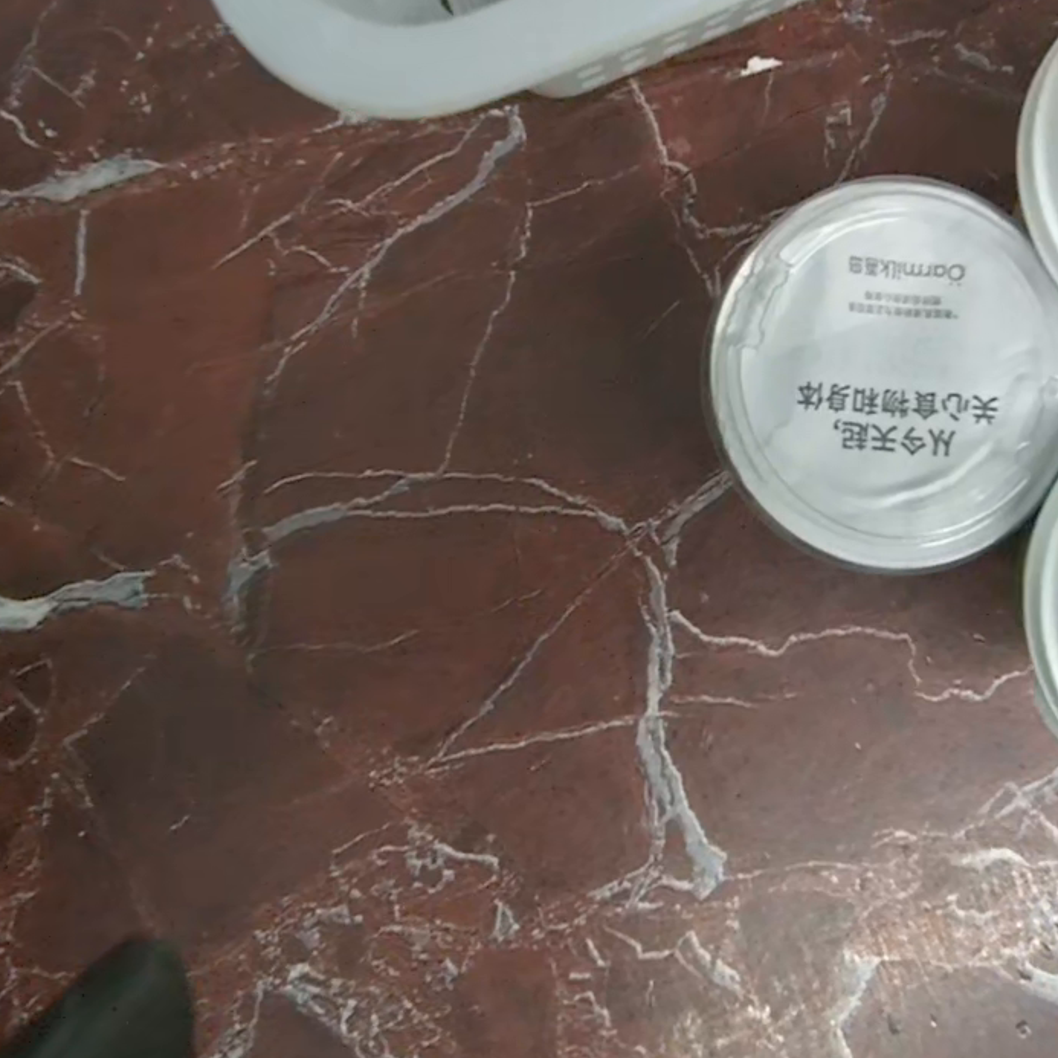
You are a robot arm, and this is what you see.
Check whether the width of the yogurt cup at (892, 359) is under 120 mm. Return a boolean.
True

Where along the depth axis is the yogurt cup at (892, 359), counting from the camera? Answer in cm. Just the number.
20.3

